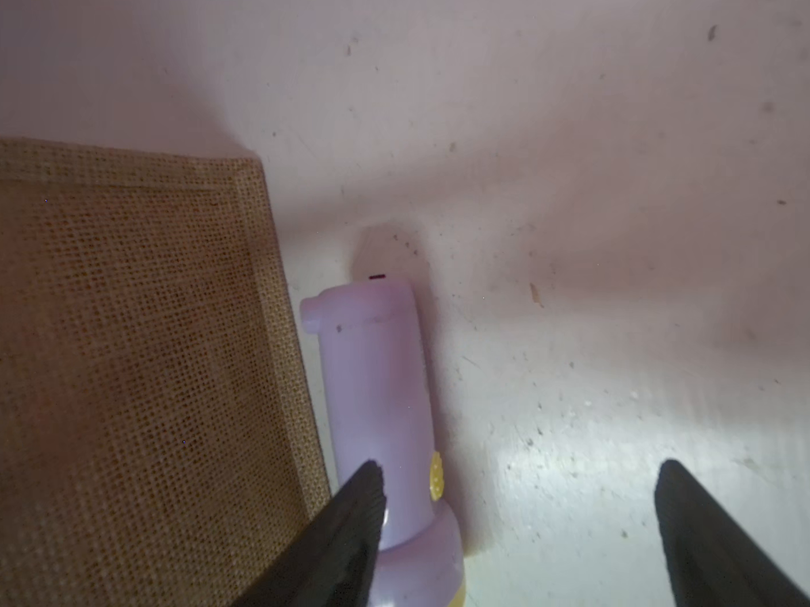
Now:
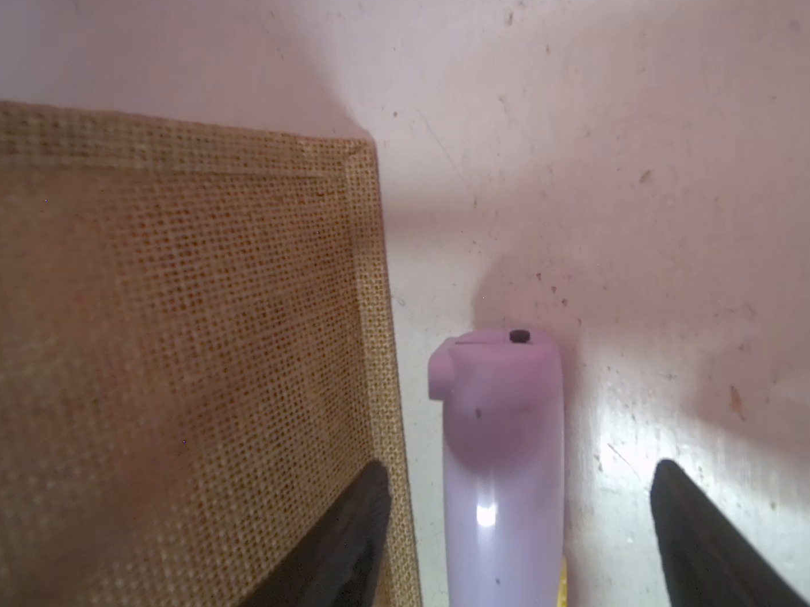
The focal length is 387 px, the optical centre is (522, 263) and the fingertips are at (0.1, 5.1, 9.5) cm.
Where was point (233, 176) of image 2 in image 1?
[130, 188]
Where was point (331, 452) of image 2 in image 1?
[240, 419]
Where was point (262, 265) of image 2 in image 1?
[160, 258]
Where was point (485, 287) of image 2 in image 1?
[358, 256]
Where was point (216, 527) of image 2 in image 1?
[127, 469]
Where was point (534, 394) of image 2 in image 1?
[383, 309]
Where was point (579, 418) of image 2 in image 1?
[440, 342]
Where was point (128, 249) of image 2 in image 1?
[36, 242]
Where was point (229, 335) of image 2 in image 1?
[132, 312]
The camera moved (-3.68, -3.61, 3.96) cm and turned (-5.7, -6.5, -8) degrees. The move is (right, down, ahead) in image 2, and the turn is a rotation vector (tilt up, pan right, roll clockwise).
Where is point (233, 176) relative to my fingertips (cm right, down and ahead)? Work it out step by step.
Same point in image 1: (130, 188)
Lens distortion: small
Corrected for the turn = (130, 188) rotated by (5.7, 6.5, 8) degrees = (216, 109)
Shift in y = 109 - 176 = -67 px
Pixels from centre = 109 - 263 = -154 px
Depth = (focal length * move down - pixels from centre * move ahead) / shift = (387 * (-3.61) - (-154) * 3.96) / (-67) = (-1397.07 - (-609.84)) / (-67) = -787.23 / (-67) = 11.7 cm
Right of the camera ~ -8.7 cm
Down from the camera ~ -2.5 cm
From the fingertips = (right, down, depth) - fingertips = (-8.7, -2.5, 11.7) - (0.1, 5.1, 9.5) = (-8.8, -7.6, 2.2) cm
Would closing now pinch that exact spot? no
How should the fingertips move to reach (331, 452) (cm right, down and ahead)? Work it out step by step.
Same point in image 1: (240, 419)
Lens distortion: small
Corrected for the turn = (240, 419) rotated by (5.7, 6.5, 8) degrees = (295, 333)
Shift in y = 333 - 452 = -119 px
Pixels from centre = 333 - 263 = 70 px
Depth = (focal length * move down - pixels from centre * move ahead) / shift = (387 * (-3.61) - 70 * 3.96) / (-119) = (-1397.07 - 277.2) / (-119) = -1674.27 / (-119) = 14.1 cm
Right of the camera ~ -7.0 cm
Down from the camera ~ 6.4 cm
From the fingertips = (right, down, depth) - fingertips = (-7.0, 6.4, 14.1) - (0.1, 5.1, 9.5) = (-7.1, 1.3, 4.6) cm
Would closing now pinch that exact spot? no
